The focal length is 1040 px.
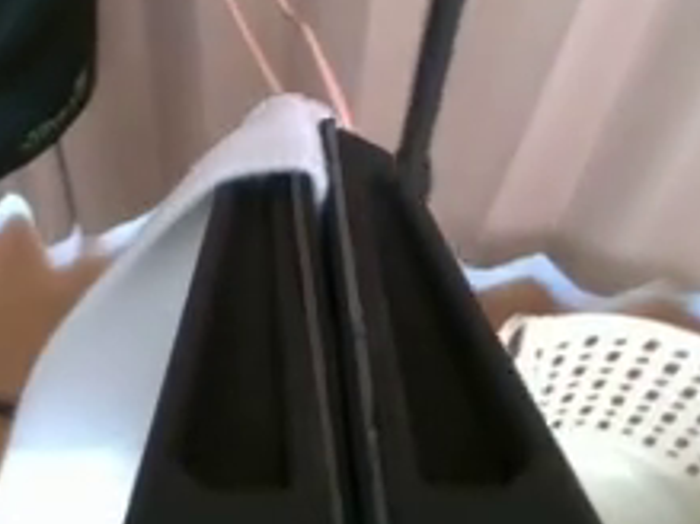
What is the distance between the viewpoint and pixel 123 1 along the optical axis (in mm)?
1246

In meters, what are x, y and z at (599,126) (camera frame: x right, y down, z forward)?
(0.311, -0.174, 1.363)

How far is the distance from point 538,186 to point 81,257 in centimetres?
70.2

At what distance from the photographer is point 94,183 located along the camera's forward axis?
4.979 ft

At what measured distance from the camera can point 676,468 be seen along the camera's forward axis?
4.739ft

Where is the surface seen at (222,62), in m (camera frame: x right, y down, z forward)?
(-0.162, -0.250, 1.289)

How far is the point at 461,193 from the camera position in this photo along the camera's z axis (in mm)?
1483

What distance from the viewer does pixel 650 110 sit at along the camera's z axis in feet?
4.32

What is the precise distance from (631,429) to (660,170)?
343 mm

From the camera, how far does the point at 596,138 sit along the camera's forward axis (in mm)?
1382

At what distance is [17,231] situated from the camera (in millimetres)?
1637

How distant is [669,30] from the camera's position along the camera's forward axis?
121.1 cm

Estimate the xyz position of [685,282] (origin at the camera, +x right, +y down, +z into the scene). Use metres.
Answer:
(0.492, 0.029, 1.625)

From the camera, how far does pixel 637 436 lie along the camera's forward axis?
144.2cm
